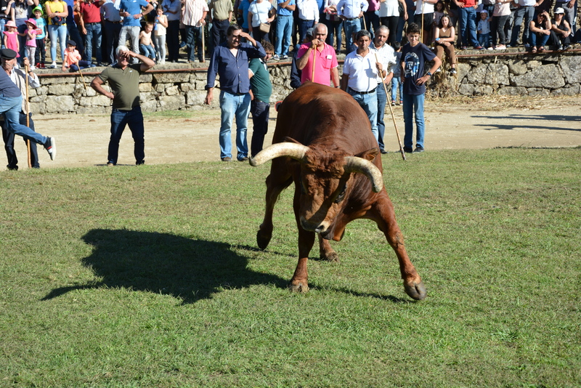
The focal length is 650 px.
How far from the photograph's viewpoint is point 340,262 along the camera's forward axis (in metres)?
5.74

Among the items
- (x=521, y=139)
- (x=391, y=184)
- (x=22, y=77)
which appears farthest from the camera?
(x=521, y=139)

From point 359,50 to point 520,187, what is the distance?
148 inches

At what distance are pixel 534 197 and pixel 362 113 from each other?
3195mm

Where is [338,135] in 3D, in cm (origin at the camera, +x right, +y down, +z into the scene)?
(37, -45, 498)

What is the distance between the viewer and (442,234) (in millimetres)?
6406

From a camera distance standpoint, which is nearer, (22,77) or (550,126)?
(22,77)

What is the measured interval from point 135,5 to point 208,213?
36.8 feet

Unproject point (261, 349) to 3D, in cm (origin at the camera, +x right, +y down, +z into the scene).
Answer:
(-18, 97, 403)

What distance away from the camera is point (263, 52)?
11211 mm

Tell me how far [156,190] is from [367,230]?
3.29 m

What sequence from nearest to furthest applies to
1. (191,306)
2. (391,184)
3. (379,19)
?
(191,306)
(391,184)
(379,19)

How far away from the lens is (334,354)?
395 centimetres

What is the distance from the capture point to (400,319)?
4.46m

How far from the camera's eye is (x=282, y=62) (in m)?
19.2

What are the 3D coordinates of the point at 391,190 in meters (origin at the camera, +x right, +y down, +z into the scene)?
(1.31, -0.04, 8.42)

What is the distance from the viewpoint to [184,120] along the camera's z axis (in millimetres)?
17172

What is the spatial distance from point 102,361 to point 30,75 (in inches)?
359

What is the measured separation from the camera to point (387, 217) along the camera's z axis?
4969mm

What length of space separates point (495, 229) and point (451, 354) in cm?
288

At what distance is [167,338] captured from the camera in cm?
419

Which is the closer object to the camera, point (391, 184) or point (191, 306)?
point (191, 306)

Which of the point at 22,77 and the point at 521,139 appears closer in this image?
the point at 22,77
